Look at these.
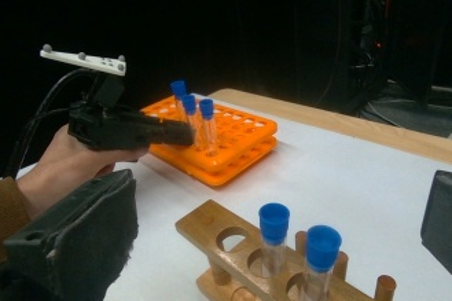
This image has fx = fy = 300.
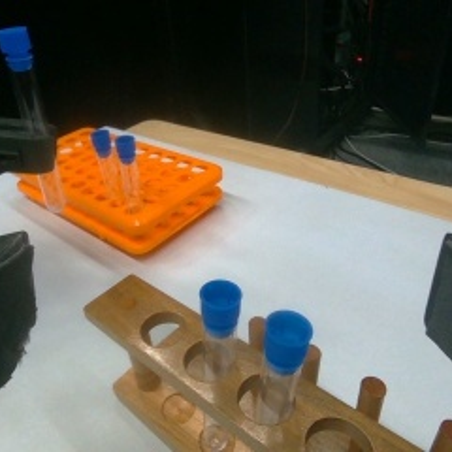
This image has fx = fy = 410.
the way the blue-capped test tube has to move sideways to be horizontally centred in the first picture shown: left.
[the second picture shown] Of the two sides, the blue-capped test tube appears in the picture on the left.
